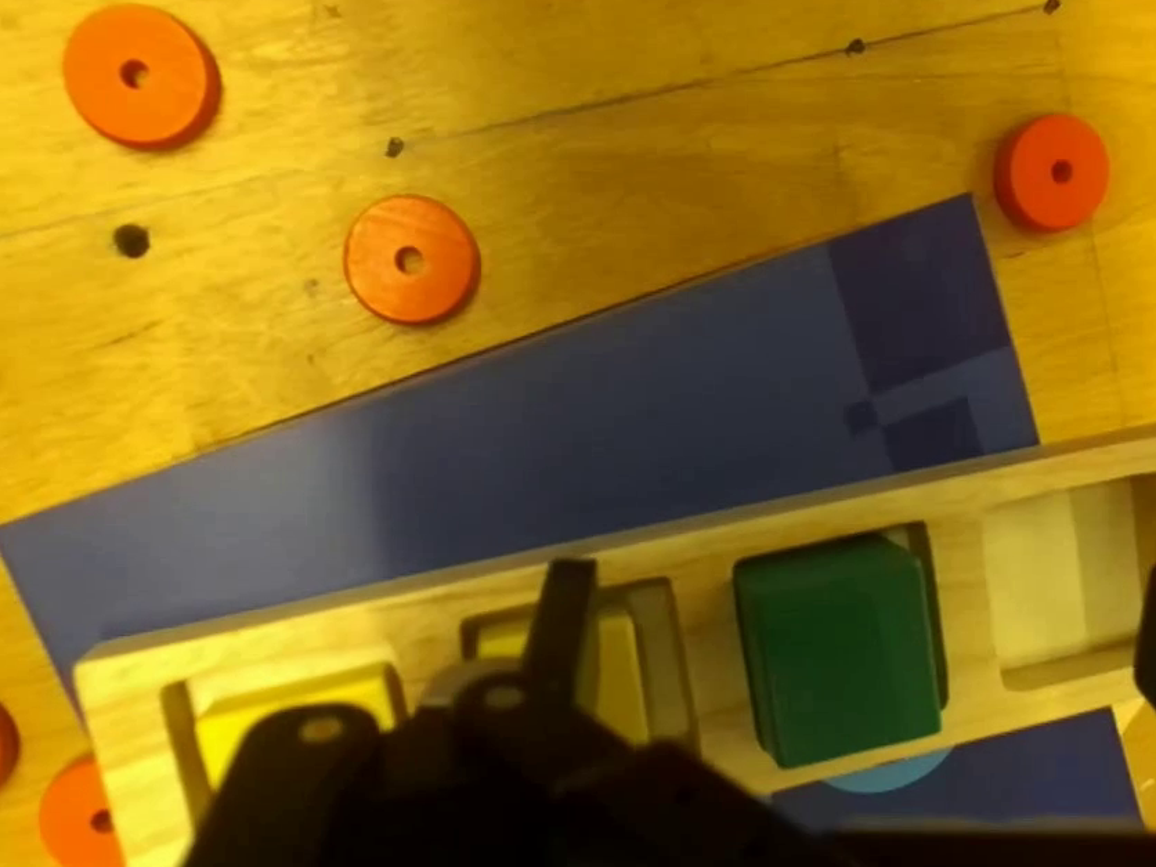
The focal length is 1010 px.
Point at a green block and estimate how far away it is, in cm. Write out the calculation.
Location: (840, 650)
Opposite edges: (825, 541), (861, 751)
Size in pixels = √((861 - 825)² + (751 - 541)²) = 213 px
True size ≈ 3.9 cm
Depth = focal length × true size / size in pixels = 1010 × 3.9 / 213 = 18.5 cm
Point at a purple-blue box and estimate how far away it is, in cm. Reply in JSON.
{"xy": [625, 403], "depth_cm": 19.3}
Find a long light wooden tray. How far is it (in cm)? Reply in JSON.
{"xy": [965, 631], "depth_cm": 20.3}
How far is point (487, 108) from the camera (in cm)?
29.7
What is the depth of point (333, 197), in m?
0.292
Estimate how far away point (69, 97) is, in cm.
26.8
